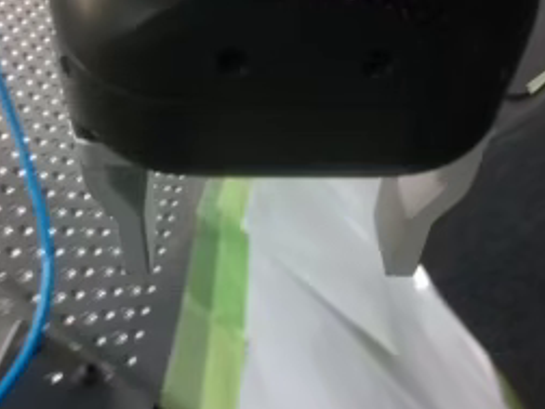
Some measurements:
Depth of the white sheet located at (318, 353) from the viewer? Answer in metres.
0.491 m
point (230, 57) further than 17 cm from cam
no
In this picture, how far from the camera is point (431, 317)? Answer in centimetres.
77.0 cm
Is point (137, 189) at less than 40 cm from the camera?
yes
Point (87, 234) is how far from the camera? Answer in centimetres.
38.3 cm
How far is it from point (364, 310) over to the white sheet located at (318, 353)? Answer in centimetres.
13.5 cm
